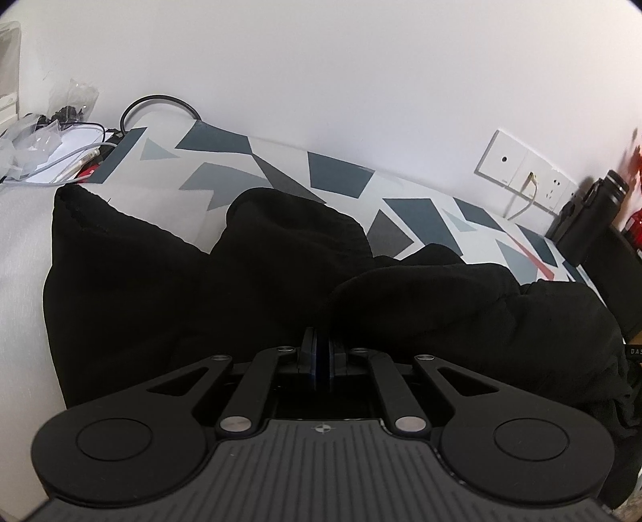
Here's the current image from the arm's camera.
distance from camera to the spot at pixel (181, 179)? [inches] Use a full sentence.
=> From the viewpoint of this photo, the spot at pixel (181, 179) is 11.9in away.
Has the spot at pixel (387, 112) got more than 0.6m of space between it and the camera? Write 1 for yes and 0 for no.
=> 0
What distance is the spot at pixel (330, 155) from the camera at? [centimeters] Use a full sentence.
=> Looking through the camera, the spot at pixel (330, 155) is about 46.3cm away.
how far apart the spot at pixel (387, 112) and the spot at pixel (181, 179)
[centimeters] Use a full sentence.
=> The Euclidean distance from the spot at pixel (387, 112) to the spot at pixel (181, 179) measures 32.1cm.
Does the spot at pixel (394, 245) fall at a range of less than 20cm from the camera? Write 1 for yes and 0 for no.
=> 0
